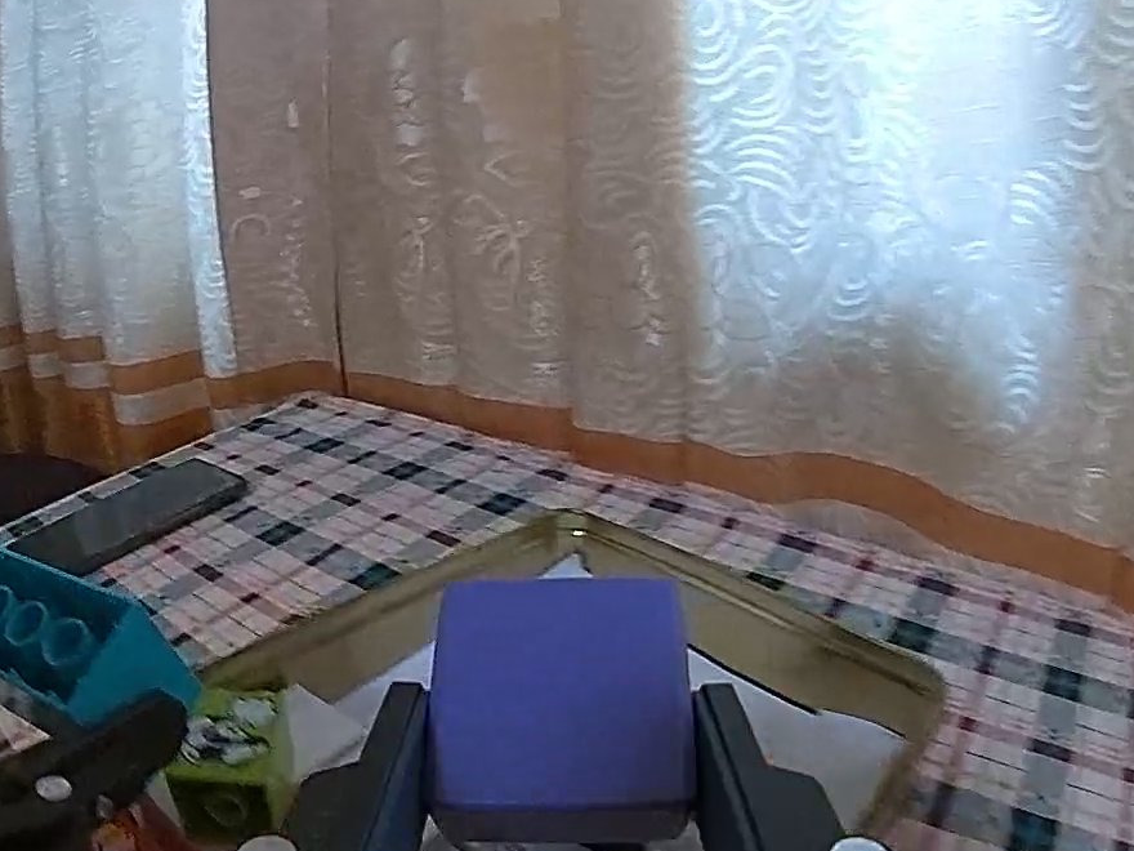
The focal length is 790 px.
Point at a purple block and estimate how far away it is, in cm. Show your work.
Position in the image: (557, 680)
Endpoints: (429, 711), (691, 711)
Apparent size = 691 - 429 = 262 px
True size: about 3.8 cm
Depth = focal length * true size / apparent size = 790 * 3.8 / 262 = 11.5 cm
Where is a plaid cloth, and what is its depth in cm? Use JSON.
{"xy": [1079, 772], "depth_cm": 26.8}
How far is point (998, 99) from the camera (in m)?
0.312
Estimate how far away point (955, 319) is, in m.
0.382
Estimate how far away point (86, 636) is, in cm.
15.4
